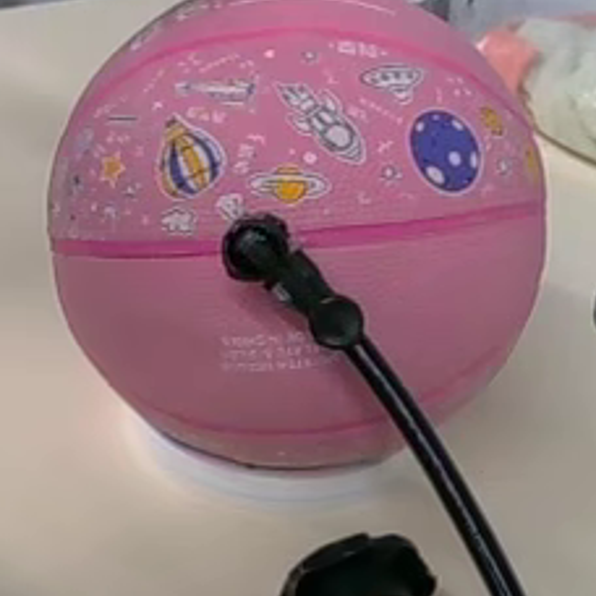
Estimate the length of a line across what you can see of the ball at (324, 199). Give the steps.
Actual span ≈ 15.7 cm
Edges: (100, 368), (493, 73)
Span in the image = √((493 - 100)² + (368 - 73)²) = 491 px
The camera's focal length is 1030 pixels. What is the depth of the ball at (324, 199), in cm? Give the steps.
Distance = focal length × actual span / span in the image = 1030 × 15.7 / 491 = 32.9 cm
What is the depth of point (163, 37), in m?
0.335
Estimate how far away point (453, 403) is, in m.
0.334
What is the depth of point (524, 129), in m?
0.324
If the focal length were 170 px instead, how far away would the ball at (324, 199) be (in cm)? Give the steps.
Distance = focal length × actual span / span in the image = 170 × 15.7 / 491 = 5.4 cm
